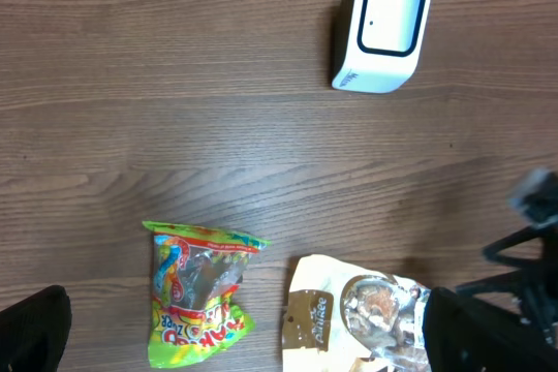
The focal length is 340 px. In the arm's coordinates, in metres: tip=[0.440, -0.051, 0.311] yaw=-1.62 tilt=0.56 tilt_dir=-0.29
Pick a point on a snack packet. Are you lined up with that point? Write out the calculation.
Snack packet: pixel (203, 254)
Where the gripper would land: (203, 237)
Offset right in the image ≈ 0.000 m
Offset up in the image ≈ -0.018 m
Image right, in the arm's axes = (cos(yaw), sin(yaw)) = (cos(-1.62), sin(-1.62)) = (-0.049, -0.999)
Image up, in the arm's axes = (-sin(yaw), cos(yaw)) = (0.999, -0.049)
Move = offset right · image right + offset up · image up = 0.000 · (-0.049, -0.999) + (-0.018) · (0.999, -0.049) = (-0.018, 0.001) m
Goal = tip + move = (0.440, -0.051) + (-0.018, 0.001) = (0.422, -0.050) m
Distance to move = √((-0.018)² + 0.001²) = 0.018 m
Lined up (within 0.02 m)? 0.018 < 0.02, so yes
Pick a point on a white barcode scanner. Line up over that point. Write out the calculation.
White barcode scanner: pixel (379, 27)
Where the gripper would land: (203, 237)
Offset right in the image ≈ 0.192 m
Offset up in the image ≈ 0.238 m
Image right, in the arm's axes = (cos(yaw), sin(yaw)) = (cos(-1.62), sin(-1.62)) = (-0.049, -0.999)
Image up, in the arm's axes = (-sin(yaw), cos(yaw)) = (0.999, -0.049)
Move = offset right · image right + offset up · image up = 0.192 · (-0.049, -0.999) + 0.238 · (0.999, -0.049) = (0.228, -0.203) m
Goal = tip + move = (0.440, -0.051) + (0.228, -0.203) = (0.668, -0.254) m
Distance to move = √(0.228² + (-0.203)²) = 0.305 m
Lined up before the move (within 0.02 m)? 0.305 ≥ 0.02, so no
